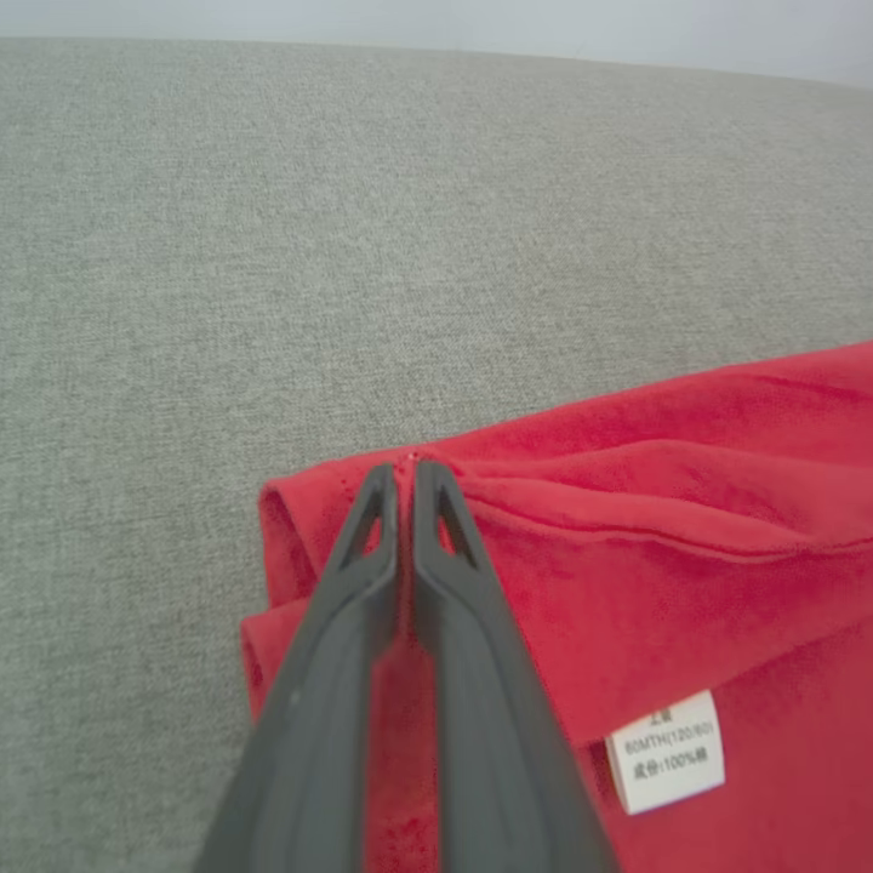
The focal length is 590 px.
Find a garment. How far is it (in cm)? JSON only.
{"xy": [741, 517], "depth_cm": 12.9}
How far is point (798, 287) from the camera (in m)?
0.20
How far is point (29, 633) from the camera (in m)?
0.12
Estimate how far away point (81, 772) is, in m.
0.11
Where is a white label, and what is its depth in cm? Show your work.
Pixel: (666, 747)
Opposite edges: (654, 714), (682, 798)
Size in the image = sqrt((682 - 654)^2 + (798 - 714)^2) = 89 px
True size: about 1.6 cm
Distance from the camera = focal length * true size / size in the image = 590 * 1.6 / 89 = 10.6 cm
